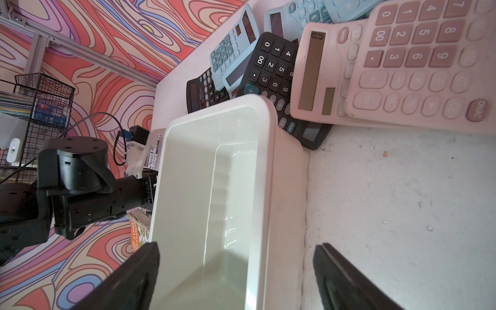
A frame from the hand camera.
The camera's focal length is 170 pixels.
**how much do we shift the wrist sideways to center the fingers on the black calculator near [267, 78]**
Right by 40 mm.

**Move the jaws to point at the pink calculator near [329, 43]: how far each way?**
Right by 116 mm and up by 108 mm.

**wrist cam: the black calculator near [267, 78] above or below the jaws' center line, how far**
Up by 67 mm.

